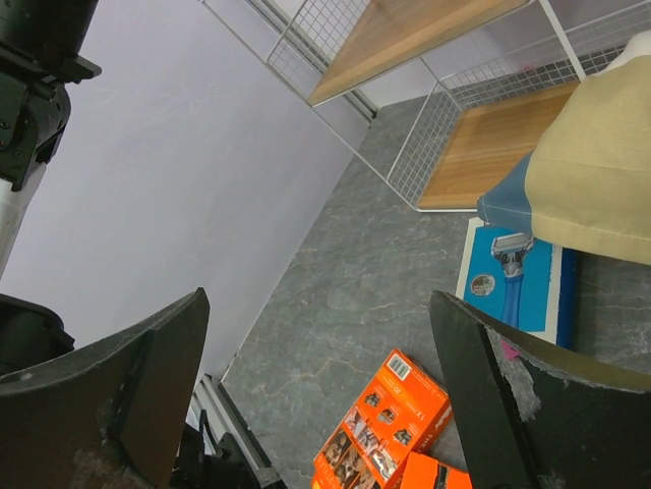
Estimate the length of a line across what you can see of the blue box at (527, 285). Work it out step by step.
Actual size ≈ 12.3 cm
Edges: (461, 262), (574, 301)
Apparent size = √((574 − 461)² + (301 − 262)²) = 120 px
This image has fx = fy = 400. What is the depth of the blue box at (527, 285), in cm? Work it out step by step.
Depth = focal length × actual size / apparent size = 400 × 12.3 / 120 = 41.0 cm
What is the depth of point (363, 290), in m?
0.625
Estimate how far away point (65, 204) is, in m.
0.704
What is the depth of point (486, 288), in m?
0.425
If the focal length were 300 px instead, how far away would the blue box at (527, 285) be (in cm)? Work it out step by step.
Depth = focal length × actual size / apparent size = 300 × 12.3 / 120 = 30.8 cm
